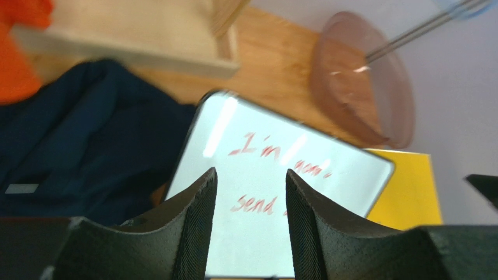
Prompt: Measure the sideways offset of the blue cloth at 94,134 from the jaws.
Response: 215 mm to the left.

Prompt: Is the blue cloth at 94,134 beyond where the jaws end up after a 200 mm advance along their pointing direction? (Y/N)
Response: N.

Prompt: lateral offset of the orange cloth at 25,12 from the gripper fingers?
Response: 308 mm to the left.

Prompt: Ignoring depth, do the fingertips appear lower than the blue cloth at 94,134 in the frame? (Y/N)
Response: Y.

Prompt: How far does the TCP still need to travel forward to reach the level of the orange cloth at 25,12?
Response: Approximately 268 mm.

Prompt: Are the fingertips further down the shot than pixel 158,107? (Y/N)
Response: Y.

